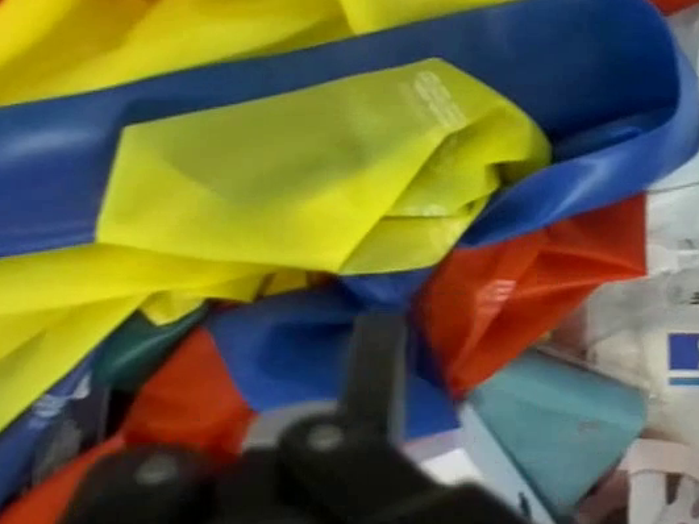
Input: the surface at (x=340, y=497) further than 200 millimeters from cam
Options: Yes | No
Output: No
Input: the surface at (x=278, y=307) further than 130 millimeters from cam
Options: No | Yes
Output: Yes
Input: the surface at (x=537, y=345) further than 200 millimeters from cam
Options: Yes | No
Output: Yes
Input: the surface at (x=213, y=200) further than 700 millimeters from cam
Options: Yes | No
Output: No
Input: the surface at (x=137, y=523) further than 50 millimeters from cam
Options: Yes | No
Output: Yes
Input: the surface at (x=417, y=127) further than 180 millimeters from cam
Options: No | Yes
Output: Yes
